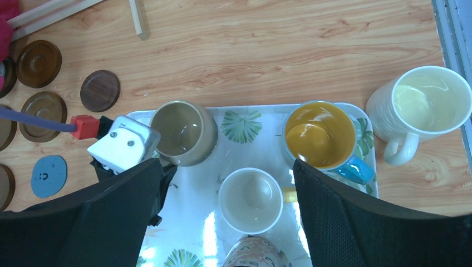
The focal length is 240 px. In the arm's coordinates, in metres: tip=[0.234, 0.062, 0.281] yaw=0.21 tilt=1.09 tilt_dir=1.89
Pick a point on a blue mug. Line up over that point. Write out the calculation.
Blue mug: at (318, 132)
Where the gripper would land: (255, 173)
Offset right in the picture ≈ 0.093 m
Offset up in the picture ≈ 0.068 m
Picture right, in the arm's axes = (cos(yaw), sin(yaw)) = (cos(0.21), sin(0.21)) = (0.978, 0.208)
Picture up, in the arm's axes = (-sin(yaw), cos(yaw)) = (-0.208, 0.978)
Move = offset right · picture right + offset up · picture up = 0.093 · (0.978, 0.208) + 0.068 · (-0.208, 0.978) = (0.077, 0.086) m
Target = tip + move = (0.234, 0.062) + (0.077, 0.086) = (0.311, 0.148) m
Length of the move = √(0.077² + 0.086²) = 0.115 m
Already lined up (within 0.02 m)? 0.115 ≥ 0.02, so no
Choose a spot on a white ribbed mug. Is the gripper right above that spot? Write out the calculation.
White ribbed mug: at (418, 108)
Where the gripper would land: (255, 173)
Offset right in the picture ≈ 0.242 m
Offset up in the picture ≈ 0.099 m
Picture right, in the arm's axes = (cos(yaw), sin(yaw)) = (cos(0.21), sin(0.21)) = (0.978, 0.208)
Picture up, in the arm's axes = (-sin(yaw), cos(yaw)) = (-0.208, 0.978)
Move = offset right · picture right + offset up · picture up = 0.242 · (0.978, 0.208) + 0.099 · (-0.208, 0.978) = (0.216, 0.147) m
Target = tip + move = (0.234, 0.062) + (0.216, 0.147) = (0.450, 0.209) m
Length of the move = √(0.216² + 0.147²) = 0.261 m
Lined up (within 0.02 m)? 0.261 ≥ 0.02, so no
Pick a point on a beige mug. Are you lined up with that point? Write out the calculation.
Beige mug: at (184, 123)
Where the gripper would land: (255, 173)
Offset right in the picture ≈ -0.121 m
Offset up in the picture ≈ 0.082 m
Picture right, in the arm's axes = (cos(yaw), sin(yaw)) = (cos(0.21), sin(0.21)) = (0.978, 0.208)
Picture up, in the arm's axes = (-sin(yaw), cos(yaw)) = (-0.208, 0.978)
Move = offset right · picture right + offset up · picture up = -0.121 · (0.978, 0.208) + 0.082 · (-0.208, 0.978) = (-0.135, 0.055) m
Target = tip + move = (0.234, 0.062) + (-0.135, 0.055) = (0.099, 0.117) m
Length of the move = √((-0.135)² + 0.055²) = 0.146 m
Lined up (within 0.02 m)? 0.146 ≥ 0.02, so no
